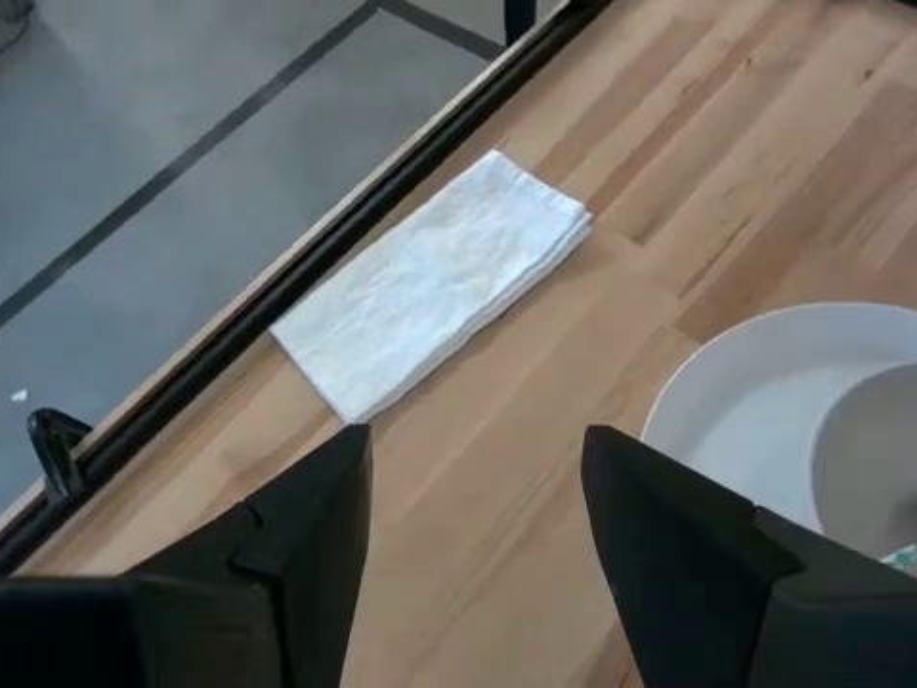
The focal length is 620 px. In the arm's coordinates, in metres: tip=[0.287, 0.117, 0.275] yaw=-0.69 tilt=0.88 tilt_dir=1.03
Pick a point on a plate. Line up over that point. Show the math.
Plate: pixel (746, 400)
Going straight down, the gripper lands at: (543, 626)
Gap right in the picture ≈ 0.140 m
Gap up in the picture ≈ 0.130 m
Picture right, in the arm's axes = (cos(yaw), sin(yaw)) = (cos(-0.69), sin(-0.69)) = (0.771, -0.637)
Picture up, in the arm's axes = (-sin(yaw), cos(yaw)) = (0.637, 0.771)
Move = gap right * picture right + gap up * picture up = 0.140 * (0.771, -0.637) + 0.130 * (0.637, 0.771) = (0.191, 0.011) m
New position = tip + move = (0.287, 0.117) + (0.191, 0.011) = (0.478, 0.128) m
Distance to move = sqrt(0.191^2 + 0.011^2) = 0.191 m
Lined up before moving (within 0.02 m)? 0.191 >= 0.02, so no
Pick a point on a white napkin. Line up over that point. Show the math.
White napkin: pixel (394, 314)
Going straight down, the gripper lands at: (543, 626)
Gap right in the picture ≈ -0.092 m
Gap up in the picture ≈ 0.215 m
Picture right, in the arm's axes = (cos(yaw), sin(yaw)) = (cos(-0.69), sin(-0.69)) = (0.771, -0.637)
Picture up, in the arm's axes = (-sin(yaw), cos(yaw)) = (0.637, 0.771)
Move = gap right * picture right + gap up * picture up = -0.092 * (0.771, -0.637) + 0.215 * (0.637, 0.771) = (0.066, 0.224) m
New position = tip + move = (0.287, 0.117) + (0.066, 0.224) = (0.353, 0.341) m
Distance to move = sqrt(0.066^2 + 0.224^2) = 0.234 m
Lined up before moving (within 0.02 m)? 0.234 >= 0.02, so no
